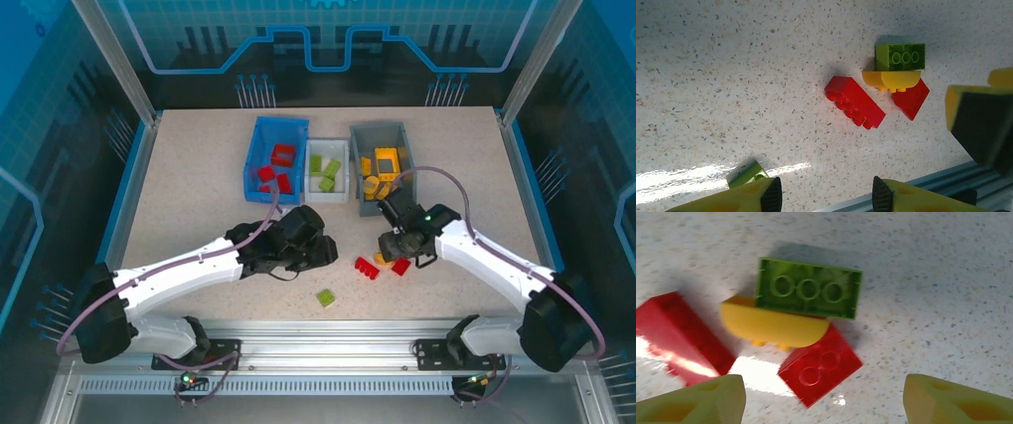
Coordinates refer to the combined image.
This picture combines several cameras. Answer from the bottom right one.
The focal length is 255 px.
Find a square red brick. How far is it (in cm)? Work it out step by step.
Pixel: (819, 371)
Endpoints: (790, 387), (847, 342)
Size in pixels = sqrt((847 - 790)^2 + (387 - 342)^2) = 73 px
Real size: about 4.7 cm
Distance = focal length * real size / size in pixels = 255 * 4.7 / 73 = 16.4 cm
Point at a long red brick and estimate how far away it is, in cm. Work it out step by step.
Pixel: (679, 338)
Endpoints: (661, 359), (702, 322)
Size in pixels = sqrt((702 - 661)^2 + (359 - 322)^2) = 55 px
Real size: about 3.4 cm
Distance = focal length * real size / size in pixels = 255 * 3.4 / 55 = 15.8 cm
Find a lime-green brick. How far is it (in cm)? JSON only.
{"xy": [808, 288], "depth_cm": 15.8}
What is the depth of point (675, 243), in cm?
16.8
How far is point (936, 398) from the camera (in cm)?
7.0
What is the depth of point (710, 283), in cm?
17.3
